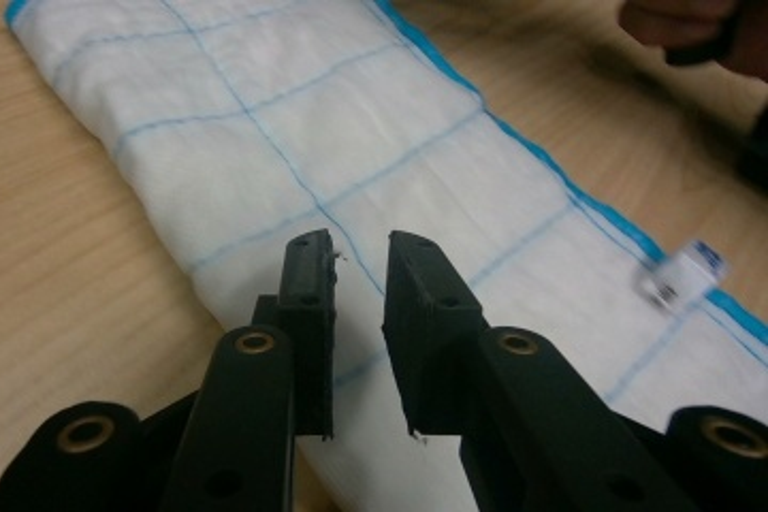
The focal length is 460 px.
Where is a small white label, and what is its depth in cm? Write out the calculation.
Location: (690, 272)
Edges: (670, 256), (699, 299)
Apparent size = √((699 - 670)² + (299 - 256)²) = 52 px
True size ≈ 1.7 cm
Depth = focal length × true size / apparent size = 460 × 1.7 / 52 = 15.0 cm
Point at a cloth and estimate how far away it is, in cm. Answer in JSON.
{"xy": [282, 114], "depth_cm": 17.4}
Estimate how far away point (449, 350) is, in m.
0.074
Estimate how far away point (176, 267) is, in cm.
13.5
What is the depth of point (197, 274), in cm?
13.4
